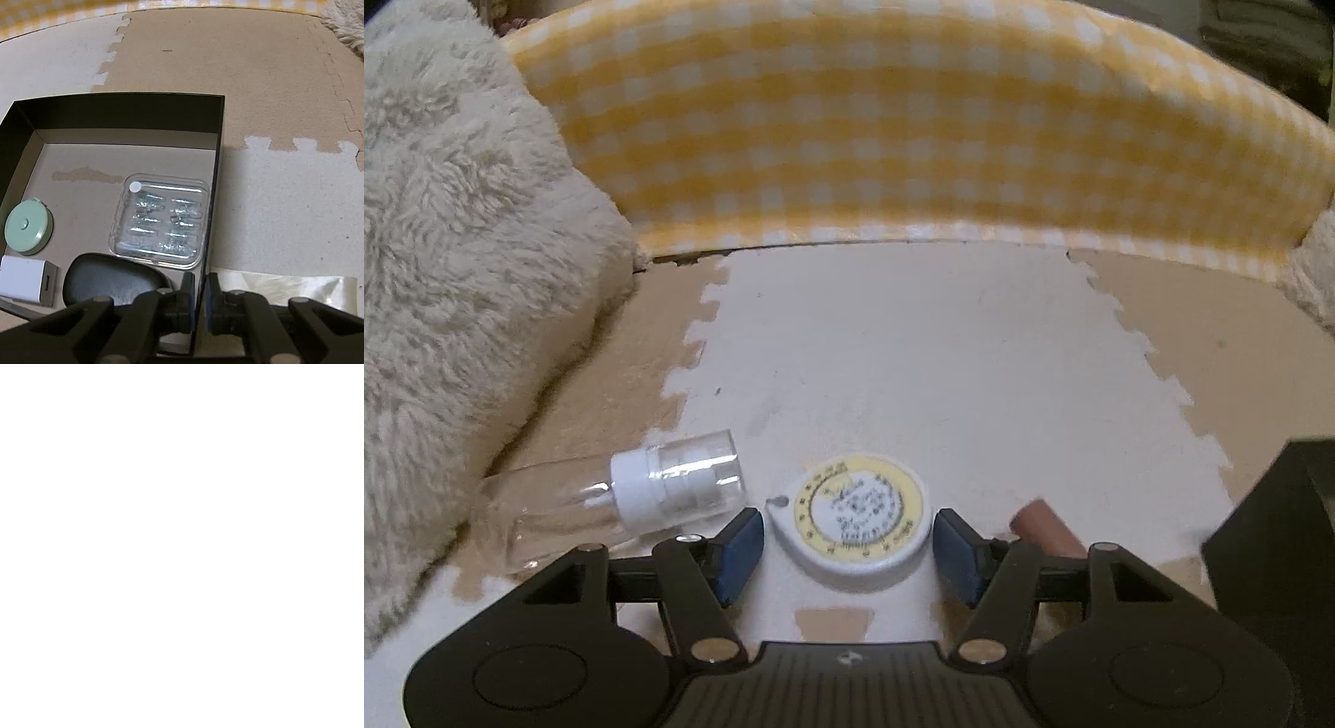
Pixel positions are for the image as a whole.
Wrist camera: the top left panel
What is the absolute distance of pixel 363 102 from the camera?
28.3 centimetres

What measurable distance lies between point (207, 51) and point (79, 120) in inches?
7.44

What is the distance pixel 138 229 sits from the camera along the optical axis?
0.23 meters

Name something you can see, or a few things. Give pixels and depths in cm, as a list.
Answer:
- black oval case (113, 283): 18.0 cm
- black box (117, 107): 23.2 cm
- white charger block (25, 281): 19.3 cm
- mint round tape measure (29, 225): 22.9 cm

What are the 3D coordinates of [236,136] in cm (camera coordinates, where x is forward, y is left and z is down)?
(27.1, -5.1, -4.4)

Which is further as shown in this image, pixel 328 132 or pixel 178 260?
pixel 328 132

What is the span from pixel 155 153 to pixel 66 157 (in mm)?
93

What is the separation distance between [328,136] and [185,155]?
14.3 cm

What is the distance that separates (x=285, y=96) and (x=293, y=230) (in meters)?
0.15

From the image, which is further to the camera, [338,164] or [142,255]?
[338,164]

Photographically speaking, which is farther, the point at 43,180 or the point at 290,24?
the point at 290,24

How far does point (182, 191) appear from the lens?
238mm

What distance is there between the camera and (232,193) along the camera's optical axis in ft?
0.79

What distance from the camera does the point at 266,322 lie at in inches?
2.67

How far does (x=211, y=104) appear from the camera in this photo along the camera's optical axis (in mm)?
212

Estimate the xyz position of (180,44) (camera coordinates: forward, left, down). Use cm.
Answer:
(35.7, 0.4, -18.3)

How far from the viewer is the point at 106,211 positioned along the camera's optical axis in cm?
24.1

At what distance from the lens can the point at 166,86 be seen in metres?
0.32
